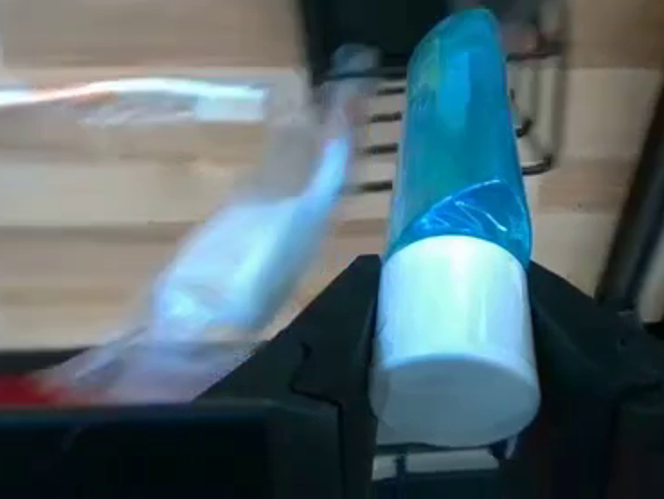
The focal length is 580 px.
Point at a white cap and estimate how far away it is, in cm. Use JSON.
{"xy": [456, 397], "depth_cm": 7.4}
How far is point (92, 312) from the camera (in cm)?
33.6
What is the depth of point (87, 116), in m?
0.27
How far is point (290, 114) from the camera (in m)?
0.27
